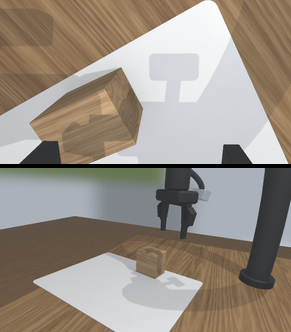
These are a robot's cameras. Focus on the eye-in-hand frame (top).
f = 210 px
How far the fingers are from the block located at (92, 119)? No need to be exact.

7 centimeters.

